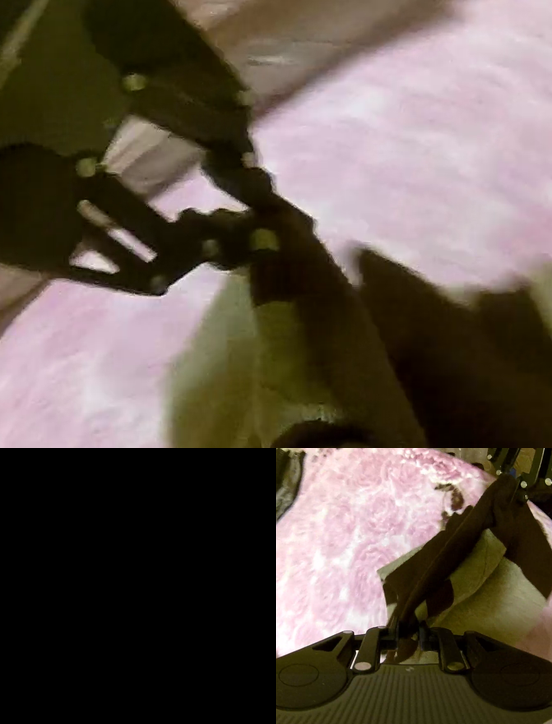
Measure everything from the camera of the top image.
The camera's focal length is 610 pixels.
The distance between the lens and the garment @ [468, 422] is 216 millimeters.
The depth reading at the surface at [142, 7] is 195 millimeters.
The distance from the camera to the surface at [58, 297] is 545 millimeters.
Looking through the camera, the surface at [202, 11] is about 583 millimeters away.
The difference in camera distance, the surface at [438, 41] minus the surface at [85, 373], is 140 millimeters.
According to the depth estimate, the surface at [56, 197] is 177 millimeters from the camera.
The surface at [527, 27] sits 509 millimeters from the camera.
